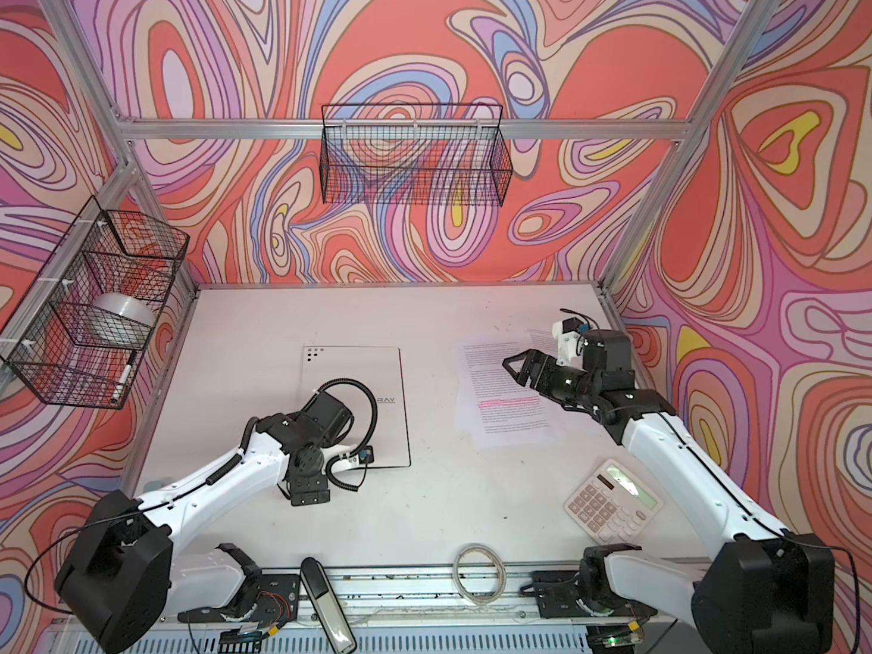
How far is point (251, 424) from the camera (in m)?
0.585
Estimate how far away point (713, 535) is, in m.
0.444
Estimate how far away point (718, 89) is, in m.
0.858
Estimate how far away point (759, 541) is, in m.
0.428
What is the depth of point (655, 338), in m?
1.071
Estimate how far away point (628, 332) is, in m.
1.196
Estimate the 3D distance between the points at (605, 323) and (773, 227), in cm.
45.4
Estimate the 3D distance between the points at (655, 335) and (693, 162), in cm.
39.7
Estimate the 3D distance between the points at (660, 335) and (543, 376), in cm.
51.6
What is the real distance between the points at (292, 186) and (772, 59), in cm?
95.0
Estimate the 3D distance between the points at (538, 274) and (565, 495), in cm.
64.8
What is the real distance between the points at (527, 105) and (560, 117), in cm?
8.1
